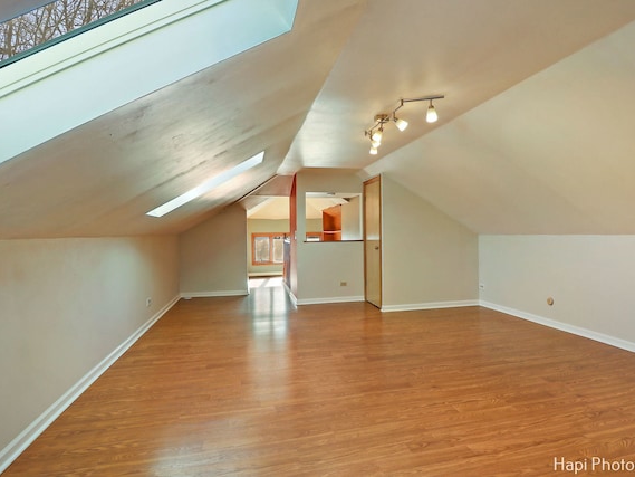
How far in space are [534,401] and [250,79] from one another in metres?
2.80

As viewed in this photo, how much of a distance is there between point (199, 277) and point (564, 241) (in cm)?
614

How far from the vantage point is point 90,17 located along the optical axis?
3.28 ft

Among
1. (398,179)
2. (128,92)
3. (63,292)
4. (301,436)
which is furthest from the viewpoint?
(398,179)

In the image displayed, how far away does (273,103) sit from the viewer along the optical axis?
6.65 feet

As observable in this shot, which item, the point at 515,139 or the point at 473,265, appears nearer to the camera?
the point at 515,139

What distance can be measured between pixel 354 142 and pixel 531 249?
9.37ft

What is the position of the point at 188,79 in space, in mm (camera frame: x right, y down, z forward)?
(-497, -613, 1231)

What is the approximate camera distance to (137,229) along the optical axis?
359 cm

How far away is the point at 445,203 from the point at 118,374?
4521 mm

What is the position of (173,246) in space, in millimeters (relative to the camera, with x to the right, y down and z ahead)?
(-2644, 144, 5901)

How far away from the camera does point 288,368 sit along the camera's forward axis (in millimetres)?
2882

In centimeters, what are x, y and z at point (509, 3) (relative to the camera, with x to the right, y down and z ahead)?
(86, -104, 134)

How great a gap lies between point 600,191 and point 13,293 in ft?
14.5

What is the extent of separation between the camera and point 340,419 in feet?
6.74

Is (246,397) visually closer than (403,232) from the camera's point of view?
Yes

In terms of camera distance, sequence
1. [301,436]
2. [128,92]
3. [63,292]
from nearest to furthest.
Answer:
[128,92], [301,436], [63,292]

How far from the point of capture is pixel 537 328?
379 cm

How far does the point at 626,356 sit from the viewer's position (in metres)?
2.85

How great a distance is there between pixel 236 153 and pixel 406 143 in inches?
78.6

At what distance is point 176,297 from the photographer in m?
6.09

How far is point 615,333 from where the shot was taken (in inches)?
124
